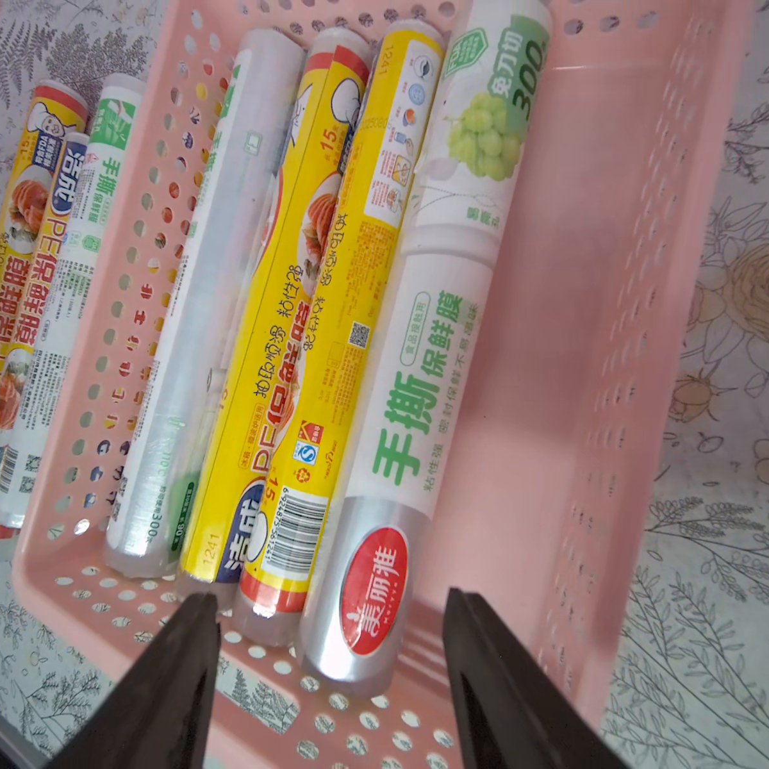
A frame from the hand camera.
The pink basket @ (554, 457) sits 0.156 m from the gripper's fingertips.
Along the tool axis, the white green-labelled roll @ (144, 540) sits beyond the tool tip by 0.117 m.
The horizontal offset in the image from the tool tip to the white green-labelled roll @ (144, 540) is 0.104 m left.
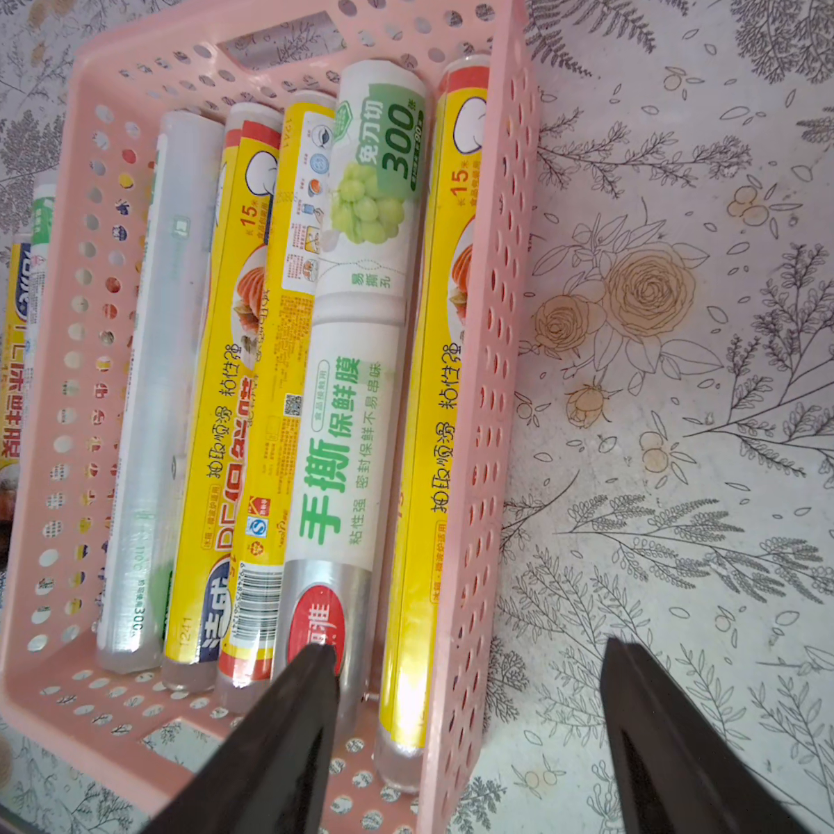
The basket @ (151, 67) sits 0.327 m from the gripper's fingertips.
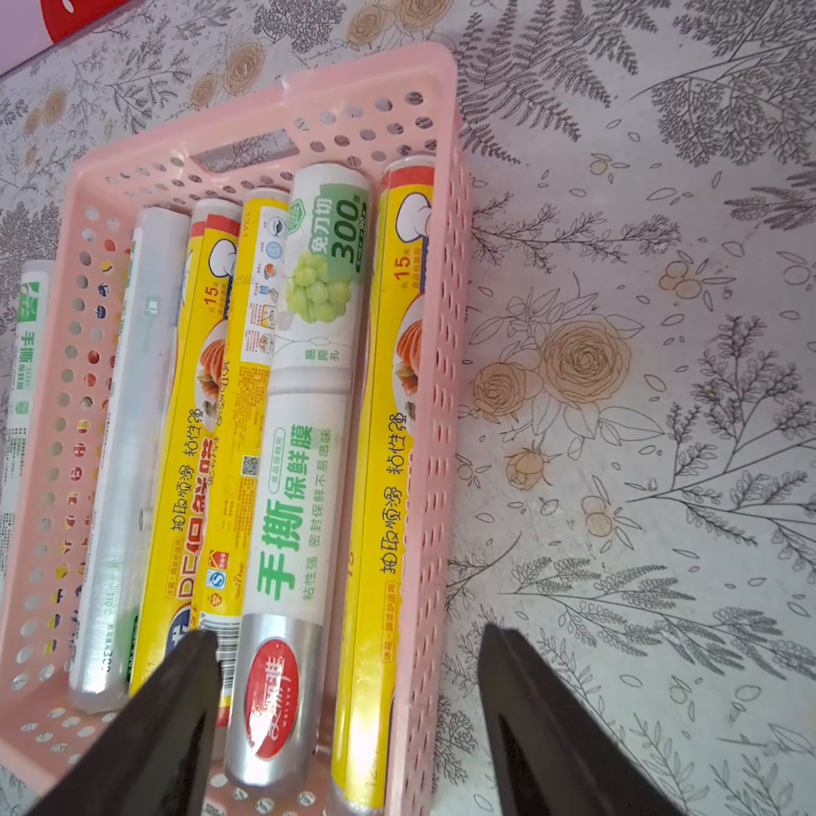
The pink basket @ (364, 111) sits 0.218 m from the gripper's fingertips.
